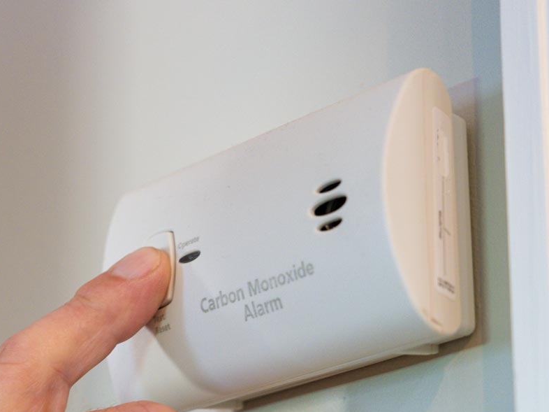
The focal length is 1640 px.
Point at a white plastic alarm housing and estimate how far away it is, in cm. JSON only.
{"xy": [304, 252], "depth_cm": 53.3}
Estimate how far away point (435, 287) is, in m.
0.52
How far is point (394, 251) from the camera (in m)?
0.51
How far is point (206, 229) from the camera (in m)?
0.57
